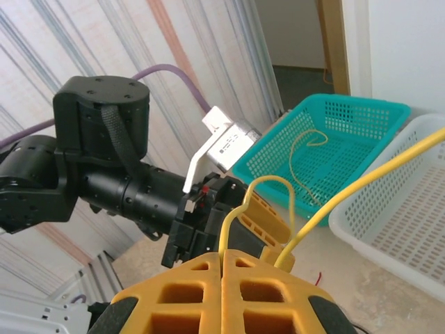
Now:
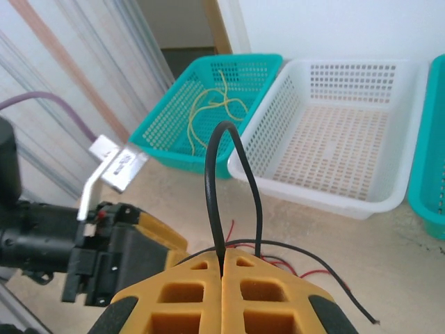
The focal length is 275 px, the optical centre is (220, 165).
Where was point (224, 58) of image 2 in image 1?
[341, 98]
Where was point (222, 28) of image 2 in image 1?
[344, 67]
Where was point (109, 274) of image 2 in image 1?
hidden
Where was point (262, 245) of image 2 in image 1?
[350, 312]
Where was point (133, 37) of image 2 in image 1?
[253, 66]
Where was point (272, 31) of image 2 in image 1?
[403, 77]
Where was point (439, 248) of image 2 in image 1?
out of view
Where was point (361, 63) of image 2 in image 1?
out of view
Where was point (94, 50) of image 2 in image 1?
[218, 76]
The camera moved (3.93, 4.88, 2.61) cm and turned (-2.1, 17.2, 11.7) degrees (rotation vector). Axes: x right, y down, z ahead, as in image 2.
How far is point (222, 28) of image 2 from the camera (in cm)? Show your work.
Match in image 1: (344, 67)
Lens distortion: small
With the camera's turn undone = (344, 67) rotated by (2.1, -17.2, -11.7) degrees = (234, 49)
Disparity in y = 49 − 28 = 21 px
Pixels from centre = 49 − 165 = -116 px
Depth = (focal length × move down − pixels from centre × move ahead) / disparity = (275 × 4.88 − (-116) × 2.61) / 21 = (1342 − (-302.76)) / 21 = 1644.76 / 21 = 78.3 cm
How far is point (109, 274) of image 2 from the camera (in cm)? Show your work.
Match in image 1: hidden, so can't triangulate
Depth ≈ 20.8 cm
